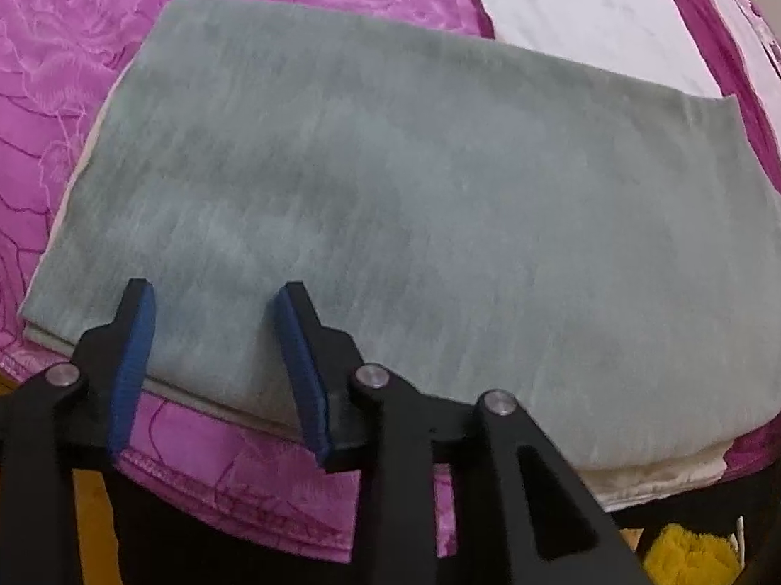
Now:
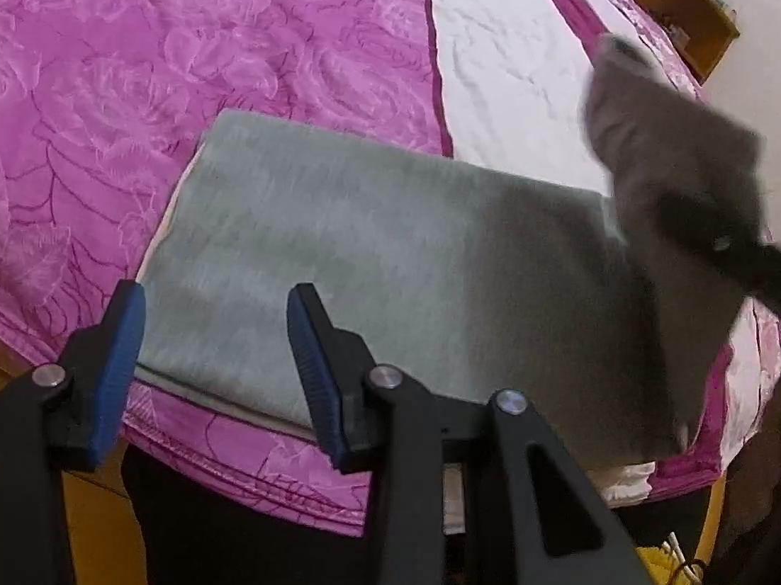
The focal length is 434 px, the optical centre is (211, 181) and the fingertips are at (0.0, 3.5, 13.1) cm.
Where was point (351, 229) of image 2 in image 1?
[353, 138]
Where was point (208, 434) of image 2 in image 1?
[152, 428]
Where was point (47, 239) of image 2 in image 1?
out of view
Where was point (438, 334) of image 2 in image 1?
[486, 281]
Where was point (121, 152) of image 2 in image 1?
[50, 71]
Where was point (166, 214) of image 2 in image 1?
[90, 136]
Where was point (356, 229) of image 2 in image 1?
[360, 138]
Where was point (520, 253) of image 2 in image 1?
[590, 164]
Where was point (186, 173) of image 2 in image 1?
[117, 81]
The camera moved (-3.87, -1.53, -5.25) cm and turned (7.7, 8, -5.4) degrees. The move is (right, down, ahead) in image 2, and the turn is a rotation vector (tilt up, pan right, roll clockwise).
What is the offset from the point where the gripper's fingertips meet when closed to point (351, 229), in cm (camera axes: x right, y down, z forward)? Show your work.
Match in image 1: (353, 138)
Lens distortion: small
Corrected for the turn = (353, 138) rotated by (-7.7, -8, 5.4) degrees = (289, 207)
Shift in x = 289 - 351 = -62 px
Pixels from centre = 289 - 211 = 78 px
Depth = (focal length * move right - pixels from centre * move ahead) / shift = (434 * (-3.87) - 78 * (-5.25)) / (-62) = (-1679.58 - (-409.5)) / (-62) = -1270.08 / (-62) = 20.5 cm
Right of the camera ~ 6.9 cm
Down from the camera ~ 2.4 cm
Offset = (right, down, depth) - fingertips = (6.9, 2.4, 20.5) - (0.0, 3.5, 13.1) = (6.9, -1.1, 7.4) cm
Between the fingers? no
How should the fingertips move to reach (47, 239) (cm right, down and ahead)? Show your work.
Match in image 1: out of view, so can't triangulate
Depth by eye ~ 17.6 cm
Right of the camera ~ -7.0 cm
Down from the camera ~ 2.5 cm
Offset = (right, down, depth) - fingertips = (-7.0, 2.5, 17.6) - (0.0, 3.5, 13.1) = (-7.0, -1.0, 4.5) cm
Between the fingers? no
